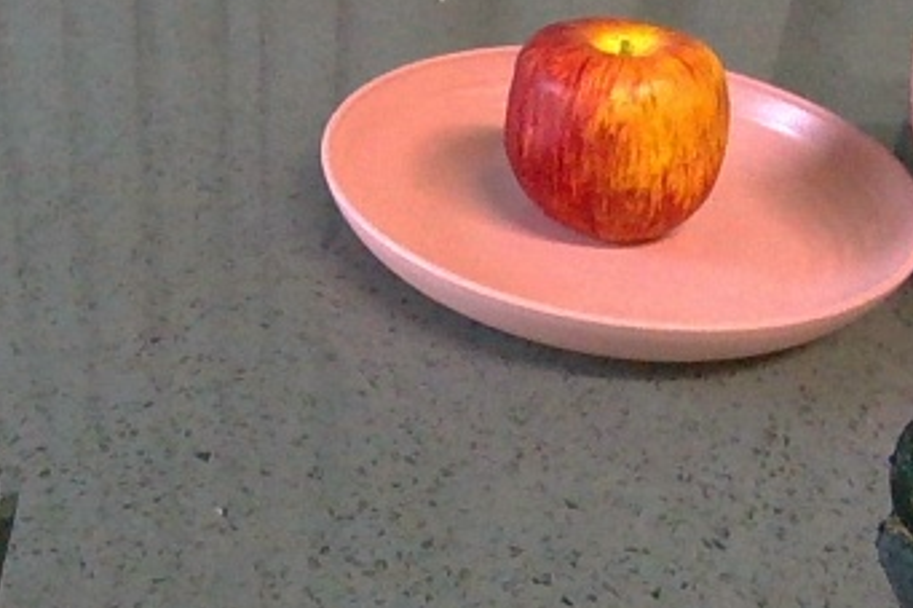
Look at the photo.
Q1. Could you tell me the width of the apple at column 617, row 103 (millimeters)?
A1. I'd estimate 68mm.

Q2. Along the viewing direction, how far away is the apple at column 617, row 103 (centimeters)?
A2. It's about 32cm away.

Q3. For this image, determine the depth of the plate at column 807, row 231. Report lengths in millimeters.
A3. The depth is 352mm.

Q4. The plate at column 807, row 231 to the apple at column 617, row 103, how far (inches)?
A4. Estimated: 4in.

